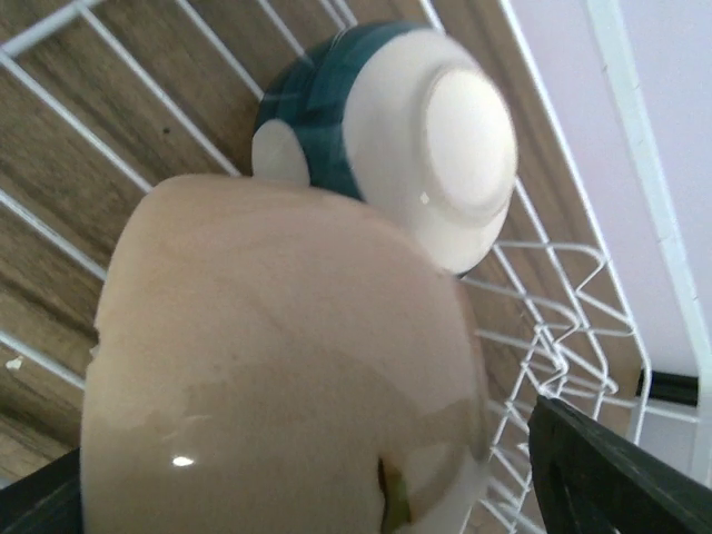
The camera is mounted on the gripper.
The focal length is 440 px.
1. between pixel (285, 442) and pixel (35, 327) which is further from camera
pixel (35, 327)
2. Between pixel (35, 327) and pixel (268, 483), what's the distance? Answer in cm. Number only.
11.6
3. Tell which is farther away: pixel (177, 450) or pixel (521, 402).
pixel (521, 402)
4. For this photo, is pixel (427, 490) or pixel (358, 184) closer to the camera?
pixel (427, 490)
5. Quick sanity check: pixel (268, 483) more than 4.5 cm out from the camera?
yes
6. What is the Euclidean distance between pixel (285, 442) and pixel (177, 450)? Answer in cm. Number only.
1.5
